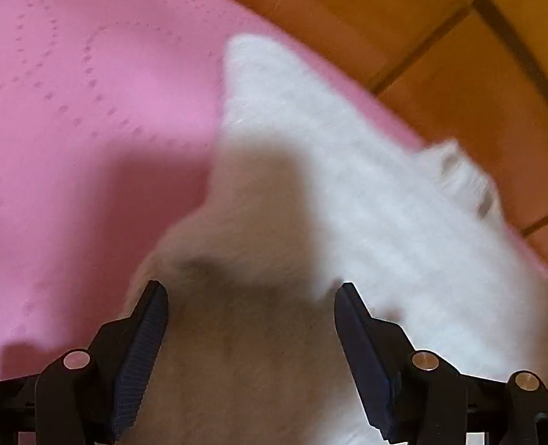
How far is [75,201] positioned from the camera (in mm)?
119

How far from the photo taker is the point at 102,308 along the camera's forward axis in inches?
4.27

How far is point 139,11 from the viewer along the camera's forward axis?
0.202 m

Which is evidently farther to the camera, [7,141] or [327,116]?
[327,116]

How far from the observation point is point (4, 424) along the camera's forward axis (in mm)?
56

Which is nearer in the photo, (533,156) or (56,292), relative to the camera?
(56,292)

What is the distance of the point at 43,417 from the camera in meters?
0.054

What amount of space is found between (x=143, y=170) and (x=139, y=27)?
114 millimetres

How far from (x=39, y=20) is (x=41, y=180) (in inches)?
4.24

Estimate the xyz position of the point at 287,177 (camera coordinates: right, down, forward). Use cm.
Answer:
(0.6, -2.0, 16.3)

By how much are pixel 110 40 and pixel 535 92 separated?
44.4cm

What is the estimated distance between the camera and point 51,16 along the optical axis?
0.150 metres

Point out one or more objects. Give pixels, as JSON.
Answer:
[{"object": "white knit garment", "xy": [312, 280]}]

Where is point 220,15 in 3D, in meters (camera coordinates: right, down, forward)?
(-0.043, -0.174, 0.268)

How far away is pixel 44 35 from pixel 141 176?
3.90 inches

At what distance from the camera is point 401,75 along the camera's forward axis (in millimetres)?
362

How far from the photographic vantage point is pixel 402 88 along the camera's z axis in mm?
375

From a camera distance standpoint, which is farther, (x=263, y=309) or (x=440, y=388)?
(x=263, y=309)
